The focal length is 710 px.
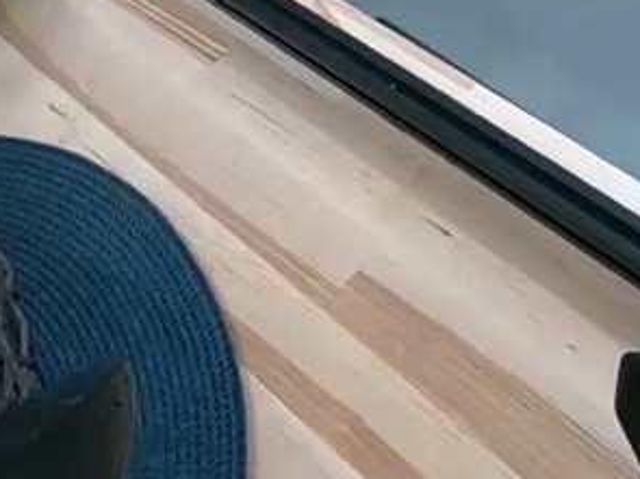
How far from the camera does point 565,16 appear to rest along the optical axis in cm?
147.3

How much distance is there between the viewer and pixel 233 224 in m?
0.36

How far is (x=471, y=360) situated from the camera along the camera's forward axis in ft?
1.01

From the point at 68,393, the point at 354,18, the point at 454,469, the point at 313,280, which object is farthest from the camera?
the point at 354,18

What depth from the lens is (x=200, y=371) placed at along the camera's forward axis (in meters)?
0.32

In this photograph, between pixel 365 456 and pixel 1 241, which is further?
pixel 1 241

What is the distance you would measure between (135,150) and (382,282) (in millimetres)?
159

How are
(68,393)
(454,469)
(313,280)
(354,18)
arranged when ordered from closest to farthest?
(68,393) → (454,469) → (313,280) → (354,18)

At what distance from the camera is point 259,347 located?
0.33 m

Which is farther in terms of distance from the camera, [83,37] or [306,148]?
[83,37]

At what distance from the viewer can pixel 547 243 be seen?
32.4 centimetres

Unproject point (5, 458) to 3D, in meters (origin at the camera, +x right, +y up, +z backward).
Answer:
(-0.032, -0.022, -0.069)

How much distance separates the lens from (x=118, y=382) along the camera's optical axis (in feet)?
0.33

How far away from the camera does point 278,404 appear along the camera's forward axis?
0.32 m

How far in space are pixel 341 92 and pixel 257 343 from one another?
0.14 m

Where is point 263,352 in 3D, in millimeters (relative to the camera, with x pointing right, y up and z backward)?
(-26, -53, -327)

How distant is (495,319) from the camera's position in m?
0.31

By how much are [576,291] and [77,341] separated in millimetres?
237

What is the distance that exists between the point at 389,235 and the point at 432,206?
2.5cm

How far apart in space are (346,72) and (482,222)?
0.363 feet

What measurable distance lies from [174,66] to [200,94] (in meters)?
0.03

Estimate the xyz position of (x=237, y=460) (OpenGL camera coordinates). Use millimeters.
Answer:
(-36, -98, -306)

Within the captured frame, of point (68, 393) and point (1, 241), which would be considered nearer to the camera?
point (68, 393)
